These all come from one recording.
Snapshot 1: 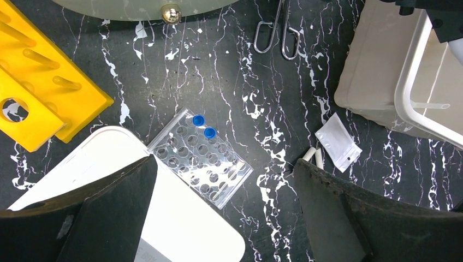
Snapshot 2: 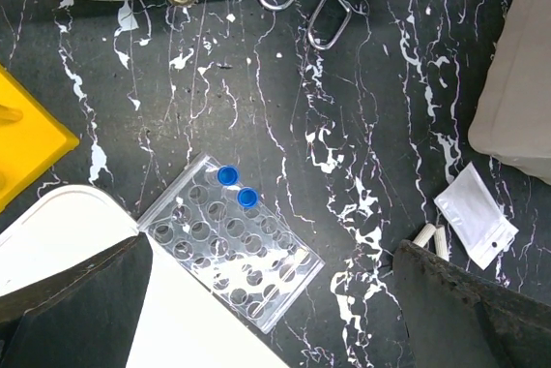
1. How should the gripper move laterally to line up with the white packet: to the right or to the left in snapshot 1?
right
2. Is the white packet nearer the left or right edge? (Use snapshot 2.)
right
